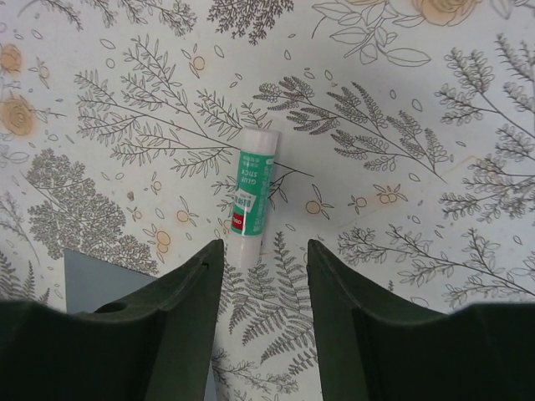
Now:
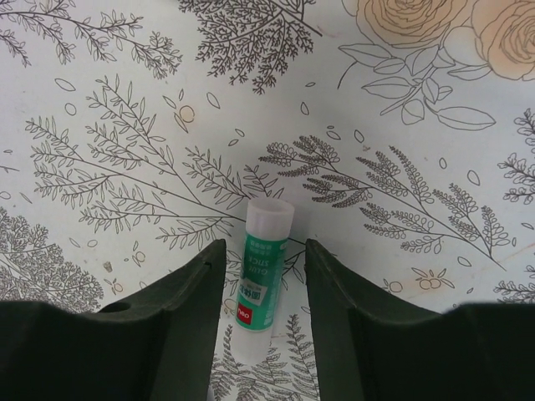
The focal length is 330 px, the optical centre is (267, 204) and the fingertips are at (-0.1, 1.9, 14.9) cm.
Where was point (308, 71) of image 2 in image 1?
[290, 25]
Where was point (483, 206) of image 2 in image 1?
[426, 129]
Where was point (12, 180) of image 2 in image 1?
[60, 124]
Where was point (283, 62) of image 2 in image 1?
[272, 19]
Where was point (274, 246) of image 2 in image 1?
[261, 160]
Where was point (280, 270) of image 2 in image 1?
[266, 183]
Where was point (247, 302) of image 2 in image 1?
[240, 210]
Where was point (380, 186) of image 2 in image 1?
[346, 115]
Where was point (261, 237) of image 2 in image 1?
[252, 152]
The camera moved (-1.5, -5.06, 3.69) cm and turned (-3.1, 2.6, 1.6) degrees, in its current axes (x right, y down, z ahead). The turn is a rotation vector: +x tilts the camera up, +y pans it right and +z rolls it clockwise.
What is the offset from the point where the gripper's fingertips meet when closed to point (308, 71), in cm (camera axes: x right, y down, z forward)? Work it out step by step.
Match in image 1: (290, 25)
Lens distortion: small
Without the rotation = (290, 25) rotated by (3.1, -2.6, -1.6) degrees = (270, 1)
Shift in y = 1 - 71 = -70 px
Pixels from centre = 1 - 204 = -203 px
Depth = (focal length * move down - pixels from centre * move ahead) / shift = (330 * (-5.06) - (-203) * 3.69) / (-70) = (-1669.8 - (-749.07)) / (-70) = -920.73 / (-70) = 13.2 cm
Right of the camera = (x - centre x) * depth / focal length = (308 - 267) * 13.2 / 330 = 1.6 cm
Down from the camera = (y - centre y) * depth / focal length = (71 - 204) * 13.2 / 330 = -5.3 cm
Offset = (right, down, depth) - fingertips = (1.6, -5.3, 13.2) - (-0.1, 1.9, 14.9) = (1.7, -7.2, -1.7) cm
Would closing now pinch that exact spot? no
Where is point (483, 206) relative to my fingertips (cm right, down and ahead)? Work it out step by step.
Match in image 1: (426, 129)
Lens distortion: small
Without the rotation = (426, 129) rotated by (3.1, -2.6, -1.6) degrees = (408, 108)
Shift in y = 108 - 206 = -98 px
Pixels from centre = 108 - 204 = -96 px
Depth = (focal length * move down - pixels from centre * move ahead) / shift = (330 * (-5.06) - (-96) * 3.69) / (-98) = (-1669.8 - (-354.24)) / (-98) = -1315.56 / (-98) = 13.4 cm
Right of the camera ≈ 8.9 cm
Down from the camera ≈ 0.1 cm
Offset = (right, down, depth) - fingertips = (8.9, 0.1, 13.4) - (-0.1, 1.9, 14.9) = (9.0, -1.8, -1.5) cm
Would closing now pinch that exact spot? no
